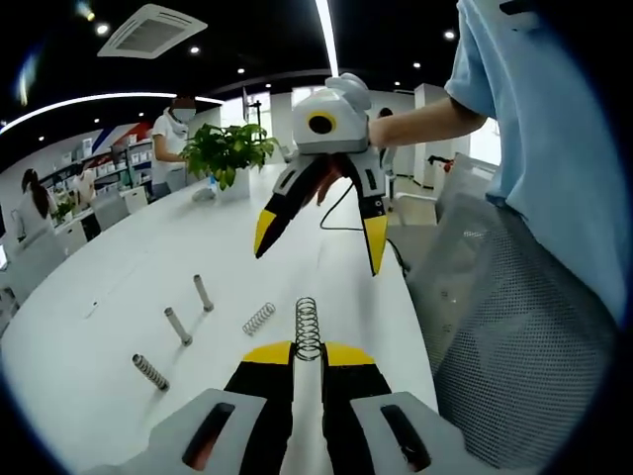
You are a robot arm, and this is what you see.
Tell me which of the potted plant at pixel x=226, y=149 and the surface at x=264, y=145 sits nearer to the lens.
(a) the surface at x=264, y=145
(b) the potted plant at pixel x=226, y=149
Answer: b
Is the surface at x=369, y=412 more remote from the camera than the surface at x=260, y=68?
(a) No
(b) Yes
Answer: a
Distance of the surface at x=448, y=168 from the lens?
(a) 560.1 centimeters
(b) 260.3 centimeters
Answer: b
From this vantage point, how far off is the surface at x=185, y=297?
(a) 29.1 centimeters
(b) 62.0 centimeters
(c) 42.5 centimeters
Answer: a
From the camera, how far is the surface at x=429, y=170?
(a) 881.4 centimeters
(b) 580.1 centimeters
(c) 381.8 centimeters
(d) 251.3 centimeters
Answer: c
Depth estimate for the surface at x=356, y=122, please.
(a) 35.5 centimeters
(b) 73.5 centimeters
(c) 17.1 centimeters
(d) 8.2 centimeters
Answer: c
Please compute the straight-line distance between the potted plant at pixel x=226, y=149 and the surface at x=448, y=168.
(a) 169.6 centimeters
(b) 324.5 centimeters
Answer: b
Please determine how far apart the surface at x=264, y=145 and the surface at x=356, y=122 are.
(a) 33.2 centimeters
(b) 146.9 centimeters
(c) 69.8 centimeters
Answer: c
